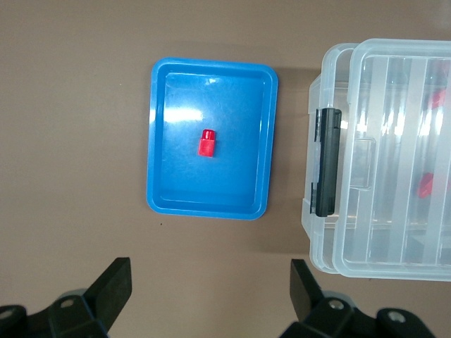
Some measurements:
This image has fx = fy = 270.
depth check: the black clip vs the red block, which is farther The red block
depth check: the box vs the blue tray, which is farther The blue tray
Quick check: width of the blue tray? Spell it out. Twenty-seven centimetres
